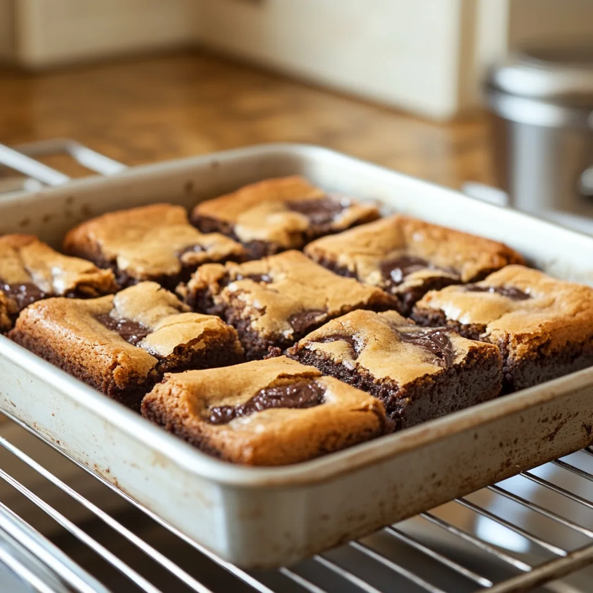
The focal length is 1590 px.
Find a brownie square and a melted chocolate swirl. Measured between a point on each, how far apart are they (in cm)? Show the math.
Brownie square: pixel (264, 412), depth ~ 48.2 cm
Melted chocolate swirl: pixel (273, 400), depth ~ 49.2 cm
Offset across the image ~ 0.4 cm
Depth offset = 49.2 - 48.2 = 1.0 cm
Distance = sqrt(offset across the image**2 + depth offset**2) = sqrt(0.4**2 + 1.0**2) = 1.1 cm
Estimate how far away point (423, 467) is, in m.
0.46
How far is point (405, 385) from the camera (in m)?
0.51
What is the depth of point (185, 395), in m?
0.49
